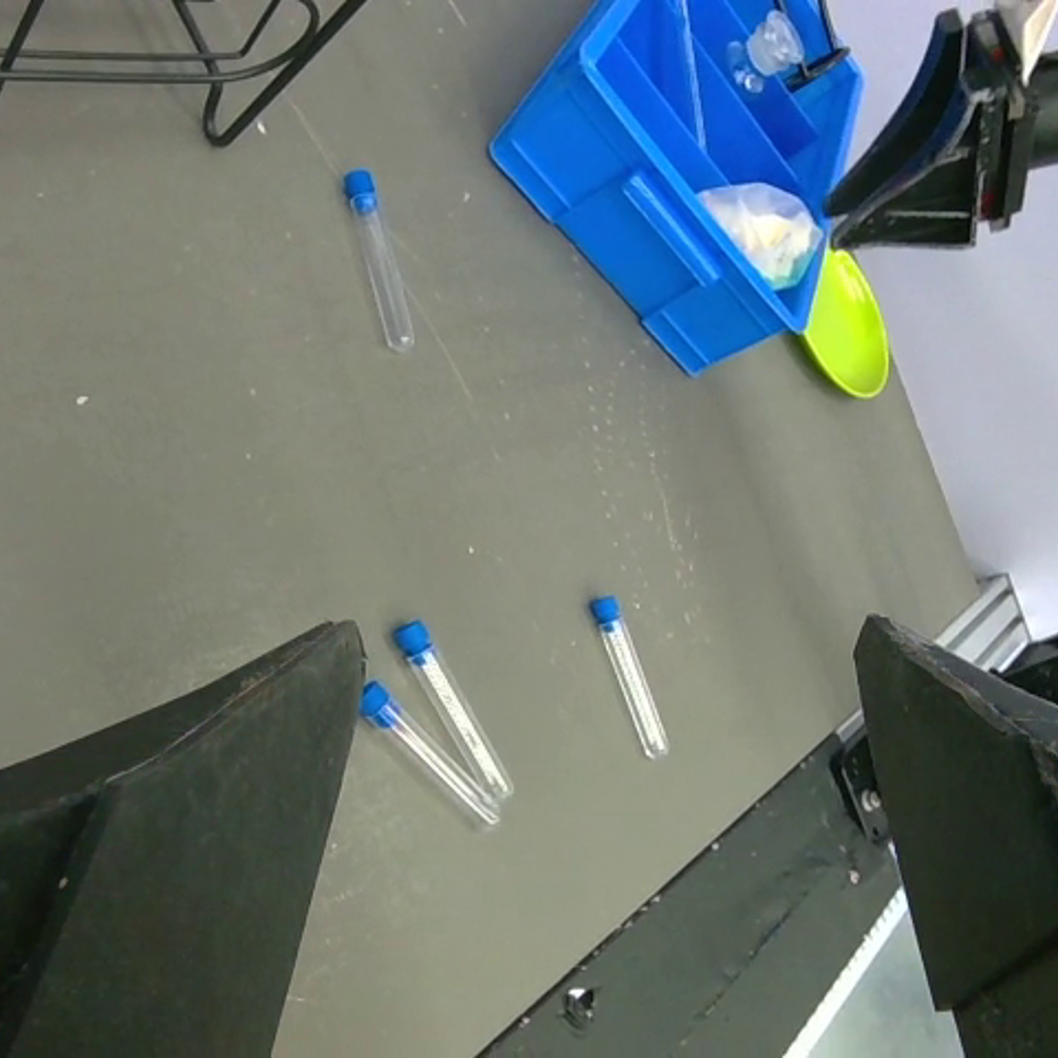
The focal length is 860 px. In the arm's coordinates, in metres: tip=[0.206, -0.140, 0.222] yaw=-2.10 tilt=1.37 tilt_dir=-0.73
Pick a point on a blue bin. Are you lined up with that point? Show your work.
Blue bin: pixel (600, 148)
Spot straight below the gripper: (188, 768)
Error right in the image ≈ 0.127 m
Error up in the image ≈ 0.324 m
Image right, in the arm's axes = (cos(yaw), sin(yaw)) = (cos(-2.10), sin(-2.10)) = (-0.505, -0.863)
Image up, in the arm's axes = (-sin(yaw), cos(yaw)) = (0.863, -0.505)
Move = error right · image right + error up · image up = 0.127 · (-0.505, -0.863) + 0.324 · (0.863, -0.505) = (0.215, -0.273) m
Target = tip + move = (0.206, -0.140) + (0.215, -0.273) = (0.421, -0.413) m
Length of the move = √(0.215² + (-0.273)²) = 0.347 m
Lined up (within 0.02 m)? 0.347 ≥ 0.02, so no
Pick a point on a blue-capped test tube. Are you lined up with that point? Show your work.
Blue-capped test tube: pixel (605, 607)
Spot straight below the gripper: (188, 768)
Error right in the image ≈ 0.188 m
Error up in the image ≈ 0.099 m
Image right, in the arm's axes = (cos(yaw), sin(yaw)) = (cos(-2.10), sin(-2.10)) = (-0.505, -0.863)
Image up, in the arm's axes = (-sin(yaw), cos(yaw)) = (0.863, -0.505)
Move = error right · image right + error up · image up = 0.188 · (-0.505, -0.863) + 0.099 · (0.863, -0.505) = (-0.010, -0.212) m
Target = tip + move = (0.206, -0.140) + (-0.010, -0.212) = (0.196, -0.352) m
Length of the move = √((-0.010)² + (-0.212)²) = 0.212 m
Lined up (within 0.02 m)? 0.212 ≥ 0.02, so no
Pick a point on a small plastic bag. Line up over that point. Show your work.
Small plastic bag: pixel (768, 221)
Spot straight below the gripper: (188, 768)
Error right in the image ≈ 0.238 m
Error up in the image ≈ 0.328 m
Image right, in the arm's axes = (cos(yaw), sin(yaw)) = (cos(-2.10), sin(-2.10)) = (-0.505, -0.863)
Image up, in the arm's axes = (-sin(yaw), cos(yaw)) = (0.863, -0.505)
Move = error right · image right + error up · image up = 0.238 · (-0.505, -0.863) + 0.328 · (0.863, -0.505) = (0.163, -0.371) m
Target = tip + move = (0.206, -0.140) + (0.163, -0.371) = (0.369, -0.511) m
Length of the move = √(0.163² + (-0.371)²) = 0.405 m
Lined up to begin with (within 0.02 m)? 0.405 ≥ 0.02, so no
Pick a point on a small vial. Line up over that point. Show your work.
Small vial: pixel (360, 188)
Spot straight below the gripper: (188, 768)
Error right in the image ≈ 0.023 m
Error up in the image ≈ 0.265 m
Image right, in the arm's axes = (cos(yaw), sin(yaw)) = (cos(-2.10), sin(-2.10)) = (-0.505, -0.863)
Image up, in the arm's axes = (-sin(yaw), cos(yaw)) = (0.863, -0.505)
Move = error right · image right + error up · image up = 0.023 · (-0.505, -0.863) + 0.265 · (0.863, -0.505) = (0.217, -0.154) m
Target = tip + move = (0.206, -0.140) + (0.217, -0.154) = (0.423, -0.294) m
Length of the move = √(0.217² + (-0.154)²) = 0.266 m
Lined up to begin with (within 0.02 m)? 0.266 ≥ 0.02, so no
